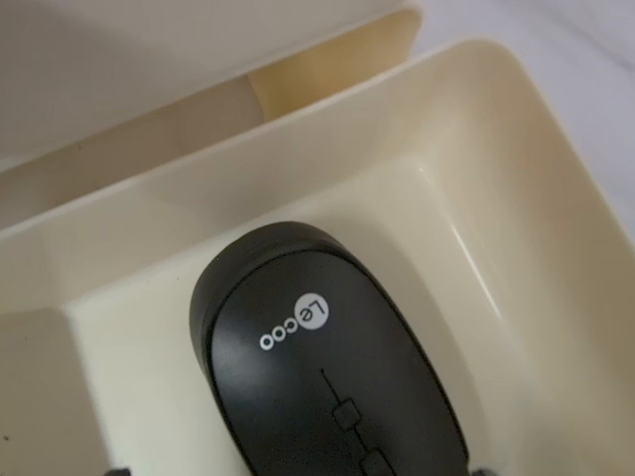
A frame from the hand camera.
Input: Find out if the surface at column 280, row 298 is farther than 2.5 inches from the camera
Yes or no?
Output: yes
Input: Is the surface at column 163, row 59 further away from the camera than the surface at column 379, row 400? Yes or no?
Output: no
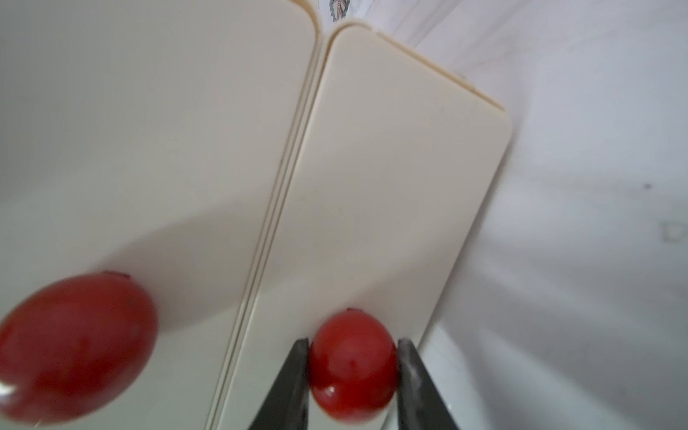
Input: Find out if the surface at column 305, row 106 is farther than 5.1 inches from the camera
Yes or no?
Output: no
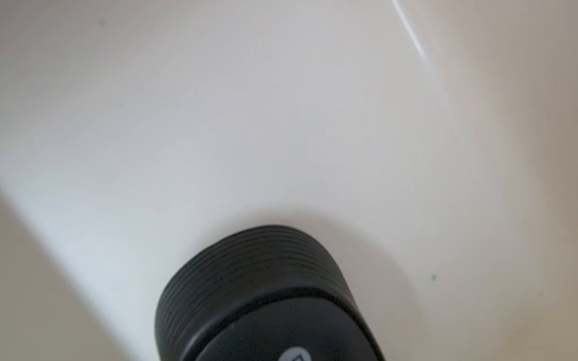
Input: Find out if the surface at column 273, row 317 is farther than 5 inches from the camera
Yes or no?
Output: no
